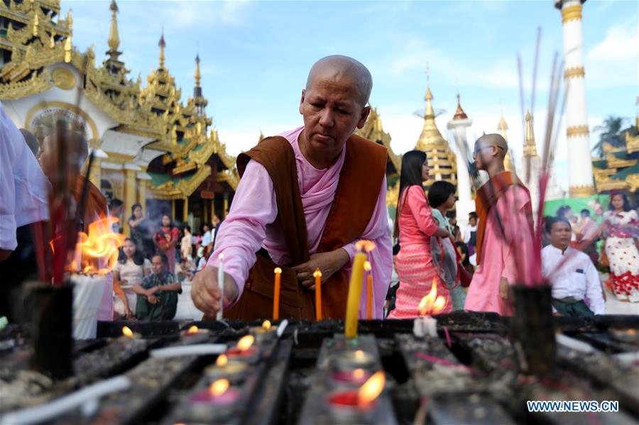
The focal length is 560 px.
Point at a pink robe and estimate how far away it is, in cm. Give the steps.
Position in the image: (317, 209)
Edge pixels: (230, 211), (390, 243)
Span in the image = sqrt((390 - 230)**2 + (243 - 211)**2) = 163 px
Physical span ~ 42.6 cm
Distance from the camera = focal length * physical span / span in the image = 560 * 42.6 / 163 = 146.4 cm
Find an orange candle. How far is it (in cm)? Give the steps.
Position in the image: (369, 291)
Edge pixels: (367, 261), (370, 319)
Span in the image = sqrt((370 - 367)**2 + (319 - 261)**2) = 58 px
Physical span ~ 10.8 cm
Distance from the camera = focal length * physical span / span in the image = 560 * 10.8 / 58 = 104.3 cm
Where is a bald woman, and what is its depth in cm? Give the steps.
Position in the image: (304, 207)
Edge pixels: (258, 318), (364, 67)
Span in the image = sqrt((364 - 258)**2 + (318 - 67)**2) = 272 px
Physical span ~ 69.5 cm
Distance from the camera = focal length * physical span / span in the image = 560 * 69.5 / 272 = 143.1 cm
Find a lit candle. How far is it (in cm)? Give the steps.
Position in the image: (356, 288)
Edge pixels: (348, 337), (363, 240)
Span in the image = sqrt((363 - 348)**2 + (337 - 240)**2) = 98 px
Physical span ~ 14.9 cm
Distance from the camera = focal length * physical span / span in the image = 560 * 14.9 / 98 = 85.1 cm
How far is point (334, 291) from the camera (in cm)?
150.2
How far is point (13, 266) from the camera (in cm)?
153.2
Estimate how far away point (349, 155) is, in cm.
158.8
